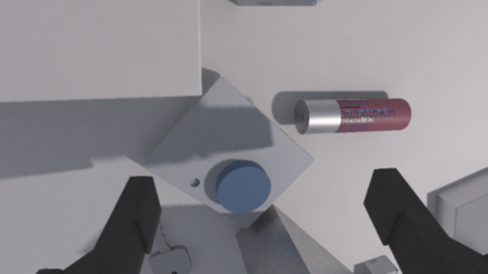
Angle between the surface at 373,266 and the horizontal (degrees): 90
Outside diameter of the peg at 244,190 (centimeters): 3
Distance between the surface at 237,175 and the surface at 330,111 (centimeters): 6
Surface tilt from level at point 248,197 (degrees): 0
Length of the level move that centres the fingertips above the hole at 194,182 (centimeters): 3
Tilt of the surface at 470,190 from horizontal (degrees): 90
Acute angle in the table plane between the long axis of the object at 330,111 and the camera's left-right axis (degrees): 4
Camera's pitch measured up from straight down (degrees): 28
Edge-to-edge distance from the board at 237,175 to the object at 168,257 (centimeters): 3
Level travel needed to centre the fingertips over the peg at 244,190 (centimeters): 2
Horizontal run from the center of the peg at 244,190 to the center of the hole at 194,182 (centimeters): 3
